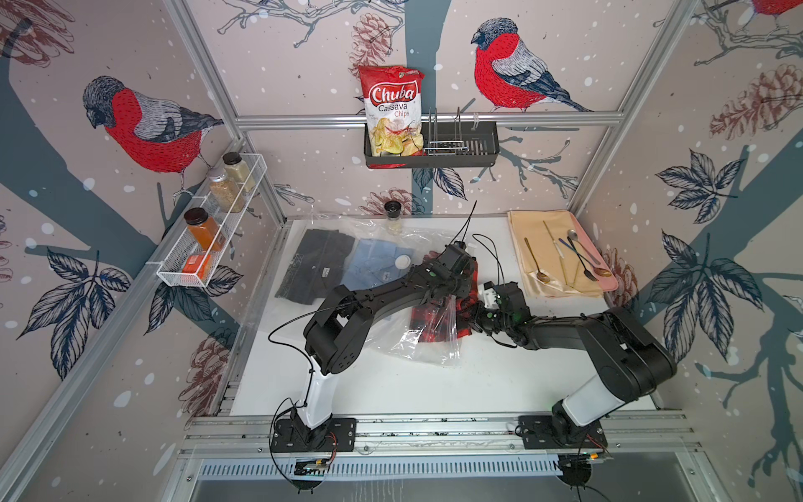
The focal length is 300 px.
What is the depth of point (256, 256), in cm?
117.5
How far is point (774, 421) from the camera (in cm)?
58.4
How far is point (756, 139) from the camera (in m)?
0.60
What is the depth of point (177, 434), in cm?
75.2
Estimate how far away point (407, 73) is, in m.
0.81
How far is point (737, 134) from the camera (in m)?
0.64
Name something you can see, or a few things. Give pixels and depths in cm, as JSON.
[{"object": "gold chopstick", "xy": [558, 248], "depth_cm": 112.3}, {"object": "red cassava chips bag", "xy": [392, 95], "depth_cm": 83.0}, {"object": "silver spoon", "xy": [572, 235], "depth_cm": 115.4}, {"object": "black spoon", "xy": [590, 275], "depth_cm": 104.3}, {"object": "orange spice jar", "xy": [203, 227], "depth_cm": 67.0}, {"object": "spice jar black lid", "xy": [236, 169], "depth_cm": 82.0}]
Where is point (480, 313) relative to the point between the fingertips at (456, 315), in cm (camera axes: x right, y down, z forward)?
5.2, -2.6, -8.9
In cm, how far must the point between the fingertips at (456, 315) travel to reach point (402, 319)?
16.9
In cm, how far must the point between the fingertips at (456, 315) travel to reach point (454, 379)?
17.8
